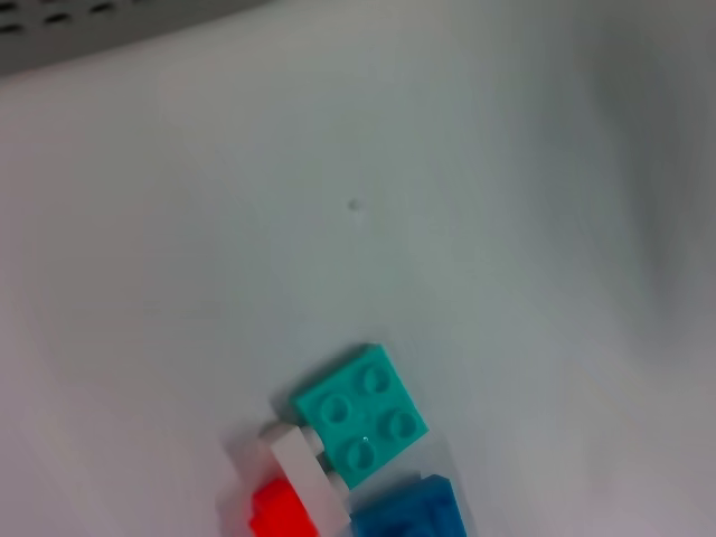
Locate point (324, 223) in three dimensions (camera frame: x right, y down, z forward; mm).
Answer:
(-8, -15, 211)

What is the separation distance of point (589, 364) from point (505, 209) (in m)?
0.062

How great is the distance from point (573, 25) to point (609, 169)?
55 millimetres

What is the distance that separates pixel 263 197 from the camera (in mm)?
204

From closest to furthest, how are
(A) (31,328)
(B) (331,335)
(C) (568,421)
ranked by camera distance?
(A) (31,328), (B) (331,335), (C) (568,421)

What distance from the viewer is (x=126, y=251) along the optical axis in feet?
0.618

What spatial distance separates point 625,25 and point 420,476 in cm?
18.8

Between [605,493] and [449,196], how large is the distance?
0.383 feet

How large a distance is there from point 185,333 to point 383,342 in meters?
0.061

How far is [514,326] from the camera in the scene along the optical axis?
0.232m

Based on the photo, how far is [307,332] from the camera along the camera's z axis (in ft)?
0.672

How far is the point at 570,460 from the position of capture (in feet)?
0.768

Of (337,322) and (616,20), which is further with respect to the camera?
(616,20)

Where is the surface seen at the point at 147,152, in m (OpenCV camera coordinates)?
(-0.057, -0.034, 0.193)

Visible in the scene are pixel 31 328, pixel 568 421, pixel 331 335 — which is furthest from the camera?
pixel 568 421

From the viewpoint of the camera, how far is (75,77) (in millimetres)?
188

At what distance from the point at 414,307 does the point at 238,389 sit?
0.202 ft

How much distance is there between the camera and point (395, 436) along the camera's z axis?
0.197 m

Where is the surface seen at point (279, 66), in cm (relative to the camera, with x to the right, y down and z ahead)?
(-2.2, -6.4, 21.0)

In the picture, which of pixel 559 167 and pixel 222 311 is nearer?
pixel 222 311

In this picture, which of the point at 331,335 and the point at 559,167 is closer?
the point at 331,335

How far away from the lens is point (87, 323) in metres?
0.183

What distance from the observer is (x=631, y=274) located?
253 mm
